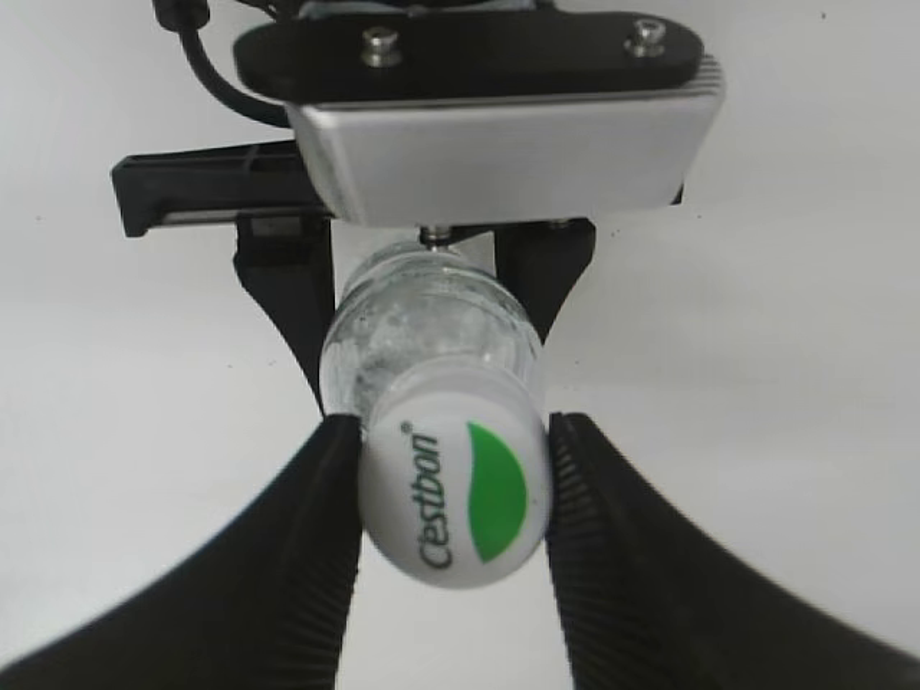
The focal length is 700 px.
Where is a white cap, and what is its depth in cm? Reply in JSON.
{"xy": [454, 489], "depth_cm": 9.9}
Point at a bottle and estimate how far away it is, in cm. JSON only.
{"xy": [433, 406], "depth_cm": 10.2}
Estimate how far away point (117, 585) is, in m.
0.294
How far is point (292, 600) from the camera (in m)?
0.074
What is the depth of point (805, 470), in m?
0.306
